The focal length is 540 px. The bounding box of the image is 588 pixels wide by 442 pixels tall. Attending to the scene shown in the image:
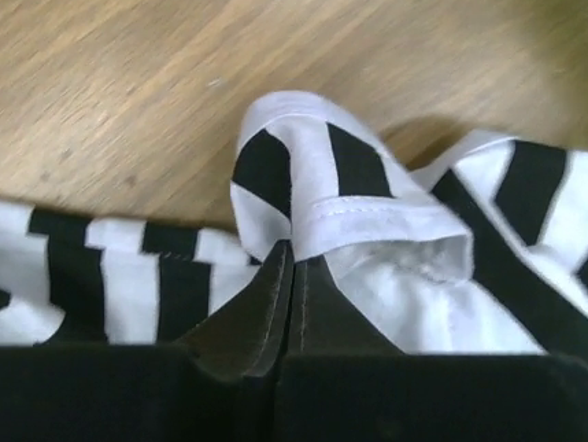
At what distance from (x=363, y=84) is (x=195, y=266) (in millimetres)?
92

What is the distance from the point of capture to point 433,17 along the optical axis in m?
0.187

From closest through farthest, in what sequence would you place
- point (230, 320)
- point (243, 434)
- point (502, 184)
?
point (243, 434) < point (230, 320) < point (502, 184)

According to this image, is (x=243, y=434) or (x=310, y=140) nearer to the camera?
(x=243, y=434)

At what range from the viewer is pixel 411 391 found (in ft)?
0.106

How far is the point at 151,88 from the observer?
18.5 cm

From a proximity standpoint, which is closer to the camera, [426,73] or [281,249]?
[281,249]

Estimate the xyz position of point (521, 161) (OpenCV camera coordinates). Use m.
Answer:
(0.074, -0.019, 0.170)

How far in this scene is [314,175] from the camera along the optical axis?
14.5cm

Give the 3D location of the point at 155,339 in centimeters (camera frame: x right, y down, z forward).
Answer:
(-5.3, 4.5, 21.1)

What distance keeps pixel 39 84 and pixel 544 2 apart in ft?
0.599

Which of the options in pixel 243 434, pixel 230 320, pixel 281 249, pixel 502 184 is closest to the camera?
pixel 243 434

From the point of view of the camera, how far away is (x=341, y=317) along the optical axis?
0.091 m

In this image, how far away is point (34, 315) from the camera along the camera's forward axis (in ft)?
0.591

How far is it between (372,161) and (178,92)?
3.01 inches

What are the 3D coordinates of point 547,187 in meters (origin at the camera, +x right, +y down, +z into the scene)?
(0.082, -0.011, 0.170)

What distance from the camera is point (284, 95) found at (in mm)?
178

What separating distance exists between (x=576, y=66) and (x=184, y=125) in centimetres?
15.0

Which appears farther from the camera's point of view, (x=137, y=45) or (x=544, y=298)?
(x=137, y=45)

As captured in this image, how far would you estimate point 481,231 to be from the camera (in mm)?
162

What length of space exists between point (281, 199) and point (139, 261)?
0.224ft

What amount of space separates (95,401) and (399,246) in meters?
0.132

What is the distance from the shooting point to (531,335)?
15.1 cm
